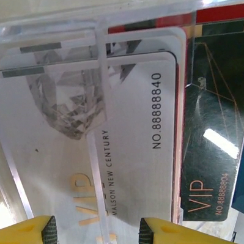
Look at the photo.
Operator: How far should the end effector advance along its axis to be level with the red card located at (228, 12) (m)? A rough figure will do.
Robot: 0.02 m
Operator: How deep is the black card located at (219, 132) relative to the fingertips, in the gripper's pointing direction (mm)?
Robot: 16 mm
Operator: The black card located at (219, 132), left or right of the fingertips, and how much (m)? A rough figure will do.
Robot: Right by 0.05 m
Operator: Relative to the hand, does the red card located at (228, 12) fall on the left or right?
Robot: Right
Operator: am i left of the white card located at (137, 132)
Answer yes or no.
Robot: Yes
